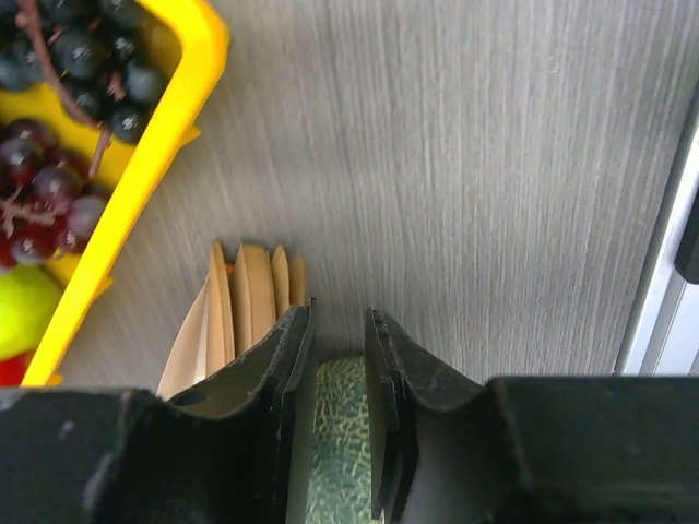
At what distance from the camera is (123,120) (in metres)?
0.173

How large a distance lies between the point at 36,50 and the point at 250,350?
0.463 ft

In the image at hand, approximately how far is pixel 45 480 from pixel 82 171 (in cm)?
24.0

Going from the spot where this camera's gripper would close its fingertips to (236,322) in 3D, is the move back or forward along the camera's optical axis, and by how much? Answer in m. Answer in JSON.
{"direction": "forward", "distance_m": 0.078}

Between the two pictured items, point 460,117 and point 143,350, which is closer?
point 460,117

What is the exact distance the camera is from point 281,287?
236mm

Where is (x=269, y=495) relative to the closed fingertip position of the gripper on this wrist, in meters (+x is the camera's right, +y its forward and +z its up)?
(-0.010, -0.081, -0.019)

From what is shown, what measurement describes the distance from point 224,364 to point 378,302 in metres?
0.106

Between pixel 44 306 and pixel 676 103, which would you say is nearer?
pixel 676 103

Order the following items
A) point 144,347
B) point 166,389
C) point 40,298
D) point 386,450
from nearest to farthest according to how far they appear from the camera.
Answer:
point 386,450, point 166,389, point 40,298, point 144,347

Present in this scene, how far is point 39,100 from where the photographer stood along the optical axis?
21.9 cm

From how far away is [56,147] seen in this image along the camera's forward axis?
0.223 meters

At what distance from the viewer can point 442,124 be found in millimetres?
210

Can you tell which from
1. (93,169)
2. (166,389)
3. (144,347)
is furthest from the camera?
(144,347)

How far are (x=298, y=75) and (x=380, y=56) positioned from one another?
0.040 metres

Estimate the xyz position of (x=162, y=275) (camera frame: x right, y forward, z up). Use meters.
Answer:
(-0.123, 0.280, -0.007)

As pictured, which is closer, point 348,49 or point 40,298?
point 348,49

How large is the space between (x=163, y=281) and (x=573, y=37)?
0.265 meters

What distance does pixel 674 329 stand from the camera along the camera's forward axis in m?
0.260

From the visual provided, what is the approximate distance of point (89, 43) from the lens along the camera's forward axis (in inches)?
6.28

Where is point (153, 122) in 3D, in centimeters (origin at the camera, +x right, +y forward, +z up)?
(-7.4, 16.1, 5.3)

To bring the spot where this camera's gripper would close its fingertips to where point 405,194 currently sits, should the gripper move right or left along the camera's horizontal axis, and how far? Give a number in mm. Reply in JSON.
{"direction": "right", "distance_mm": 33}

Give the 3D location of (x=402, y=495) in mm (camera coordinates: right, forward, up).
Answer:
(9, 74, -40)

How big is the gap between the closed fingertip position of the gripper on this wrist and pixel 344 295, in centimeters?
12.3

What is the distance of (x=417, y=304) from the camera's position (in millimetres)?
270

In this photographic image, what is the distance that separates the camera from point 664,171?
211mm

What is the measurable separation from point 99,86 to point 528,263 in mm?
227
